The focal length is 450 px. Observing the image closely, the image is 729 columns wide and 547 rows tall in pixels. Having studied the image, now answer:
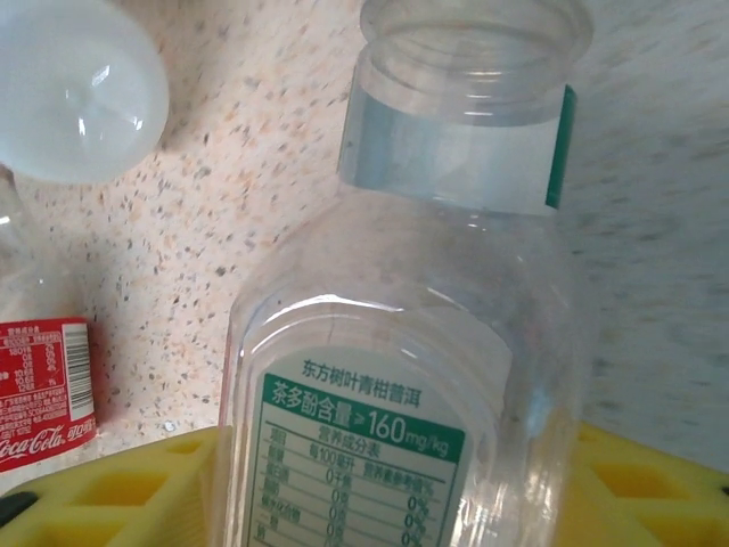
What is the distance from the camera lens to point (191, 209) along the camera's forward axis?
0.531 ft

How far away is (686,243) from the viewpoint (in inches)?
4.14

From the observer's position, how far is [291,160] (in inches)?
5.76

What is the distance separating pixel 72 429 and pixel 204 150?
0.351ft

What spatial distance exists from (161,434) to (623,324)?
0.16 metres

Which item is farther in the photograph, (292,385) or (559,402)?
(559,402)

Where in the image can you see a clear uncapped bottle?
(399,377)

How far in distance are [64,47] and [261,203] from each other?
6.6cm

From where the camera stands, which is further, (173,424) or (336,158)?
(173,424)

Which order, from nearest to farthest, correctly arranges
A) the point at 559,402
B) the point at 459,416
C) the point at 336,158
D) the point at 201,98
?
the point at 459,416 < the point at 559,402 < the point at 336,158 < the point at 201,98

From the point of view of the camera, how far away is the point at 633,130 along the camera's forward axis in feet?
0.36

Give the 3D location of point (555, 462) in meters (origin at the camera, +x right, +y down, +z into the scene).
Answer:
(0.031, 0.030, 0.072)

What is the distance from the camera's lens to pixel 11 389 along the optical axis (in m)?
0.14

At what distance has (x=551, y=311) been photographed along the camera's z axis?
0.12 m

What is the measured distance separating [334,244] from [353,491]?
0.09 m

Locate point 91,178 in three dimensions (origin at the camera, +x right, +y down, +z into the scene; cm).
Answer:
(-8.7, -3.2, 14.0)

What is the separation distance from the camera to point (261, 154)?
0.495 ft

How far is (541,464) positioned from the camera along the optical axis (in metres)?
0.07
